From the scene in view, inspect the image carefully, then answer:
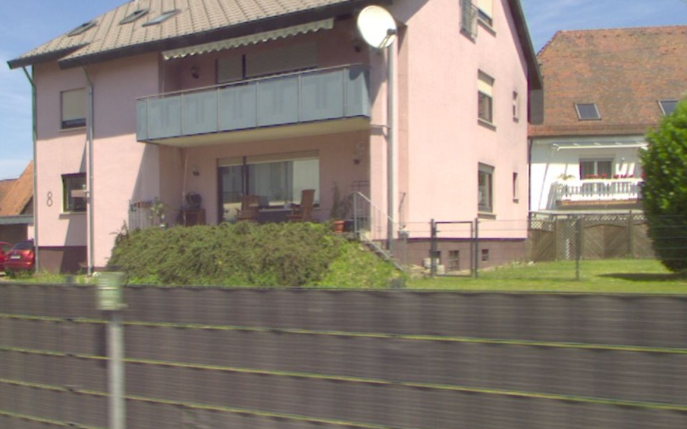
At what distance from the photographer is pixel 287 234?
1688cm

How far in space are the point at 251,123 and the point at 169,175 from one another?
13.8 feet

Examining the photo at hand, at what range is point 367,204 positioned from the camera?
1971 centimetres

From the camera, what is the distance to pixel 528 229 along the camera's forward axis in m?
35.0

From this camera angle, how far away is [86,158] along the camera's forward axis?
25.0 metres

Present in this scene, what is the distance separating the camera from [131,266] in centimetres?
1815

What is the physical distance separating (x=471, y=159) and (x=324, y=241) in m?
8.29

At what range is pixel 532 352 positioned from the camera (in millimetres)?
3122

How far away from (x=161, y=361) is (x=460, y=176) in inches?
771

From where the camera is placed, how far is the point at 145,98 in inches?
815

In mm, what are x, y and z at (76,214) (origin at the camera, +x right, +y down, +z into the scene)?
(-9366, -51, 25132)

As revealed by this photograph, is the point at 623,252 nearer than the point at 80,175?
No

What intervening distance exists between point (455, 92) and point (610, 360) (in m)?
20.0

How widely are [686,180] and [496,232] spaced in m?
10.9

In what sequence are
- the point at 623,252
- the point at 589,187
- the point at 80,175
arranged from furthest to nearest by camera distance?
the point at 589,187
the point at 623,252
the point at 80,175

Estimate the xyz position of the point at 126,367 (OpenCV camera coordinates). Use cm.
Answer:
(-118, 80, 390)

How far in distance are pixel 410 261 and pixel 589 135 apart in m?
25.6

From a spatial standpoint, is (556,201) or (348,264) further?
(556,201)

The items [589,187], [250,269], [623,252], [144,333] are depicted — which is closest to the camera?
[144,333]

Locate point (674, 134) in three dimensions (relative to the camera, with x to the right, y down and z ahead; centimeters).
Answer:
(648, -149, 1603)

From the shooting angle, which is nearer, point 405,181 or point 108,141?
point 405,181

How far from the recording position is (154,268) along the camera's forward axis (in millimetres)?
17628

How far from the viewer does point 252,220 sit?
21.2m
